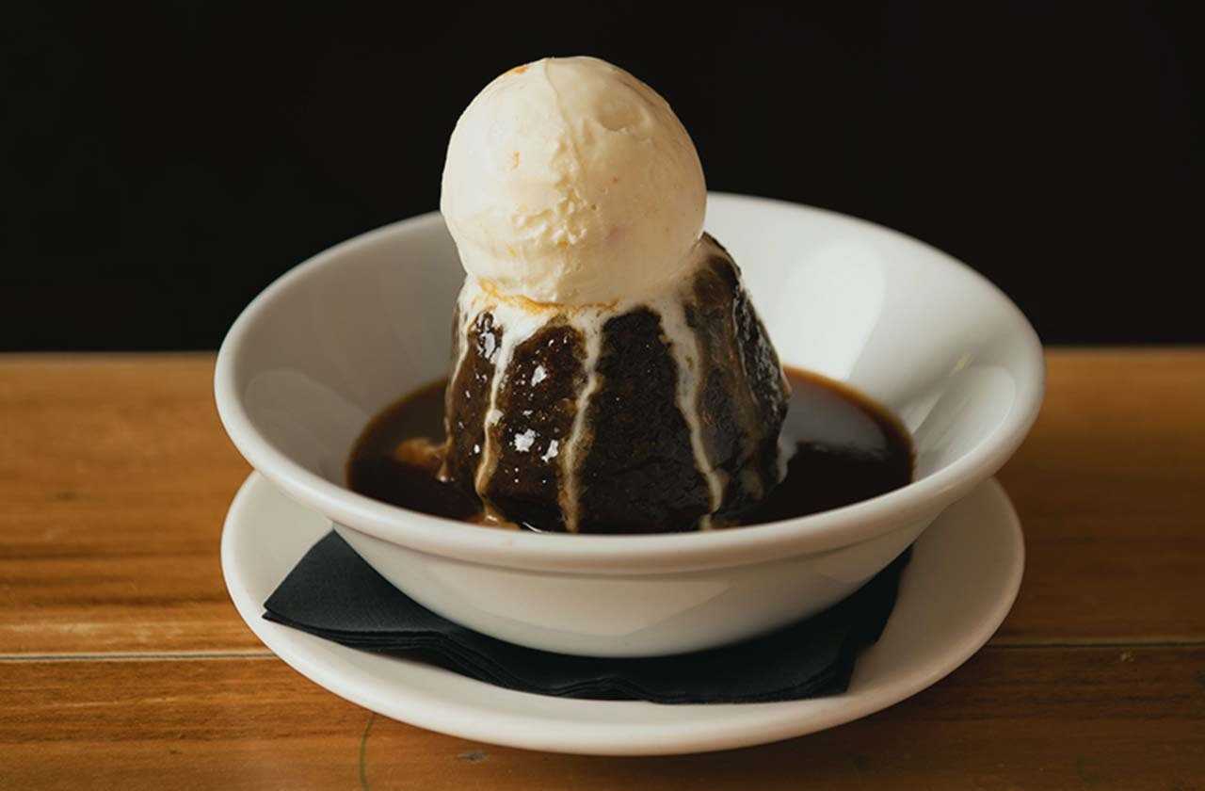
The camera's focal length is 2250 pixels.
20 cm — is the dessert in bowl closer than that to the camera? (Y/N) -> N.
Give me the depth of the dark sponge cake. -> 45.9 cm.
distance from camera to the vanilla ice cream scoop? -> 44.3 cm.
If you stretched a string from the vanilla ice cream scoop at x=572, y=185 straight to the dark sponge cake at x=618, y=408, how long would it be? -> 4.8 cm.
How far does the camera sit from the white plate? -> 41.6 cm.
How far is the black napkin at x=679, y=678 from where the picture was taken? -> 42.5 cm.
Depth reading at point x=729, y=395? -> 46.9 cm.
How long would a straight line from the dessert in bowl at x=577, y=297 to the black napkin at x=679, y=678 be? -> 8.1 cm.
